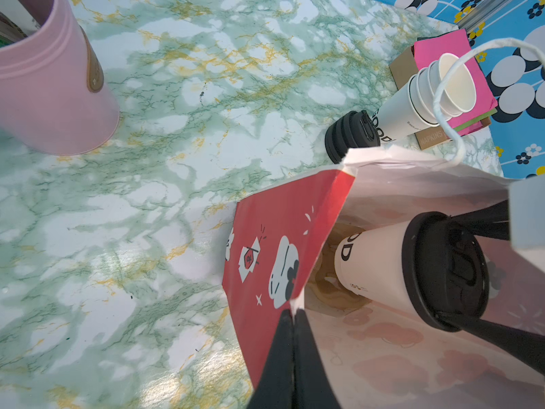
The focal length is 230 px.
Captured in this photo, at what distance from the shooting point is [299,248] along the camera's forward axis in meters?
0.099

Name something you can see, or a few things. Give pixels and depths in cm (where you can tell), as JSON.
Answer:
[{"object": "bag", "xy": [269, 248], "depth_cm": 13.6}, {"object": "takeout coffee", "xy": [371, 261]}]

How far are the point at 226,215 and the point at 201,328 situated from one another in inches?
5.38

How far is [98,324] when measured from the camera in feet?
0.904

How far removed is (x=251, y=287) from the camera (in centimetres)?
14.8

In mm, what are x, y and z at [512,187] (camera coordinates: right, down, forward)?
(104, -7, 90)

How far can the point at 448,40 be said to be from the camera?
19.05 inches

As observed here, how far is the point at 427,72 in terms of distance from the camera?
0.314 m

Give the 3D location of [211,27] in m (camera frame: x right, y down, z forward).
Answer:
(-0.098, -0.269, 0.363)

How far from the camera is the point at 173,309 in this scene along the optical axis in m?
0.299

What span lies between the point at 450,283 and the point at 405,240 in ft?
0.128

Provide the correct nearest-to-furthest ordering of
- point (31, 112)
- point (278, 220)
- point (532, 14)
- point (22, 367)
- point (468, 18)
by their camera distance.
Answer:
point (278, 220)
point (31, 112)
point (22, 367)
point (532, 14)
point (468, 18)

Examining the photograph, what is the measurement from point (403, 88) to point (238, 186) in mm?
311

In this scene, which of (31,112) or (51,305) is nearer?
(31,112)

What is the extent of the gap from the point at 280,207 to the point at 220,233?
21.0 cm

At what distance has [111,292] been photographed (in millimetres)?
282

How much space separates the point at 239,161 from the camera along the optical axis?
35.0cm

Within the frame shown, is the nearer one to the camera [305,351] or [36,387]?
[305,351]
